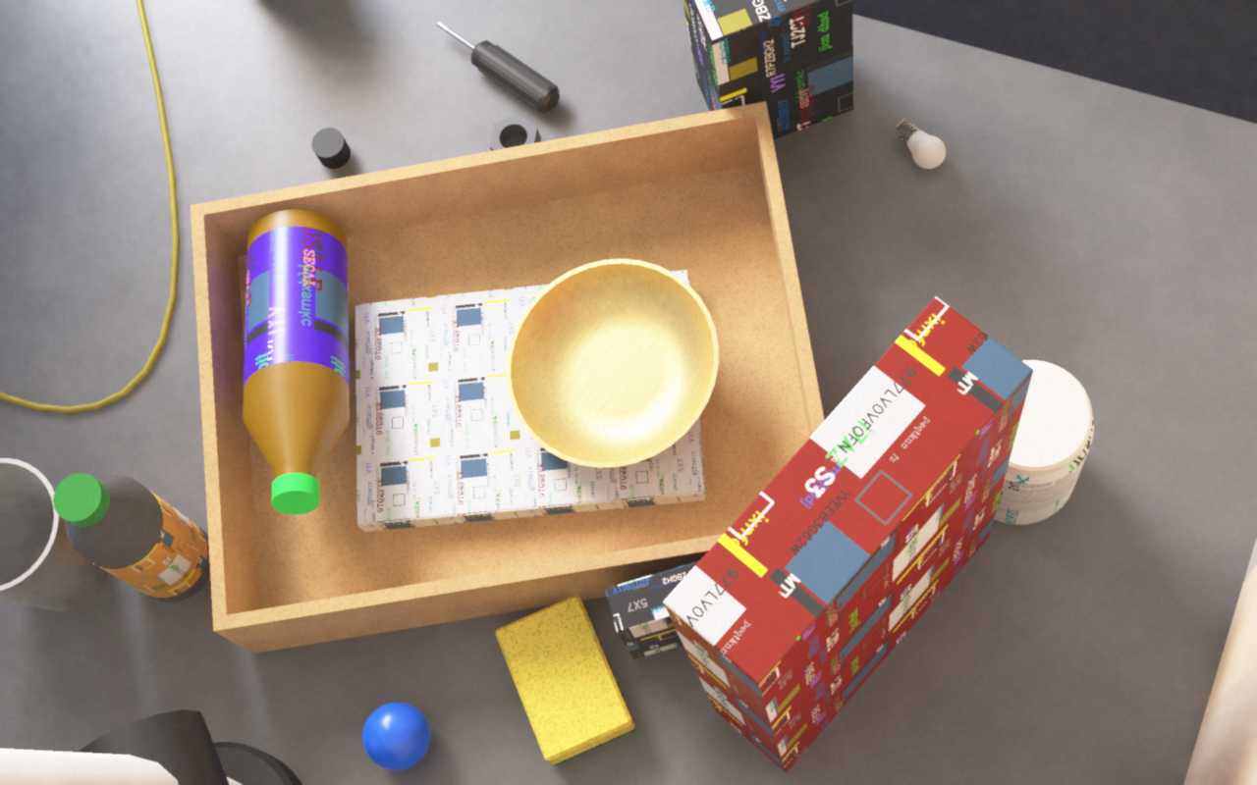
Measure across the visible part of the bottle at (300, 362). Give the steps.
Real size ≈ 6.6 cm
Edge pixels: (245, 362), (348, 362)
Size in the image = 348 - 245 = 103 px
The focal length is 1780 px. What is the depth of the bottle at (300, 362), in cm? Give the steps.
Depth = focal length · real size / size in the image = 1780 · 6.6 / 103 = 114.1 cm
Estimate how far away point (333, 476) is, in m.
1.22
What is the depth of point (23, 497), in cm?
118.2
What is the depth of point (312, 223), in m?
1.22
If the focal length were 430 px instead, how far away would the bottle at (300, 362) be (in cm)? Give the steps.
Depth = focal length · real size / size in the image = 430 · 6.6 / 103 = 27.6 cm
